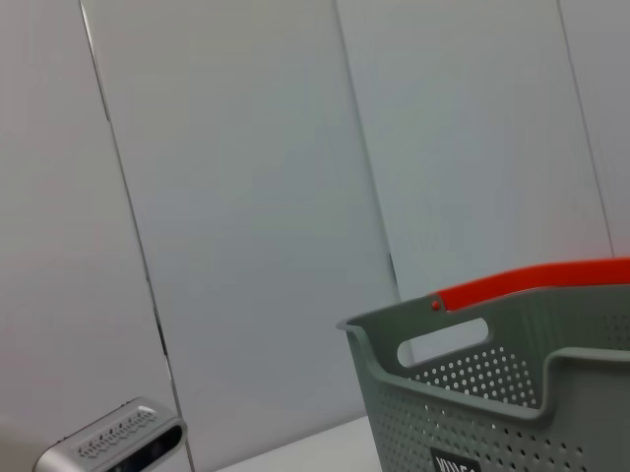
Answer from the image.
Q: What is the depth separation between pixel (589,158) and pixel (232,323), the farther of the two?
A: 27.3 centimetres
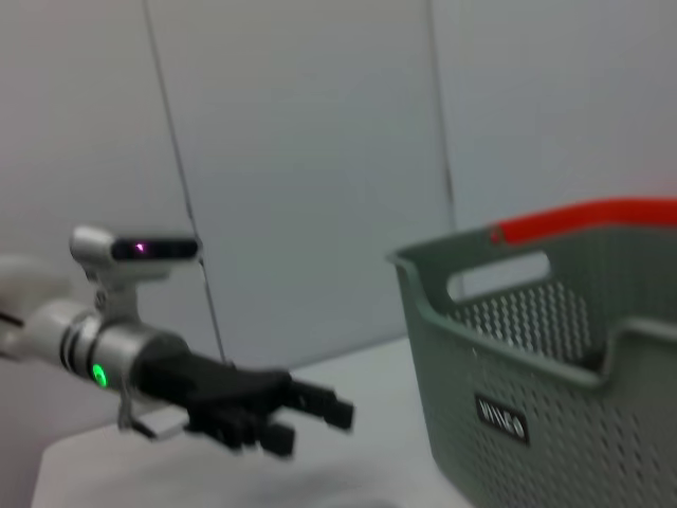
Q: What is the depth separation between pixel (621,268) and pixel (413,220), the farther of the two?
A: 31.7 centimetres
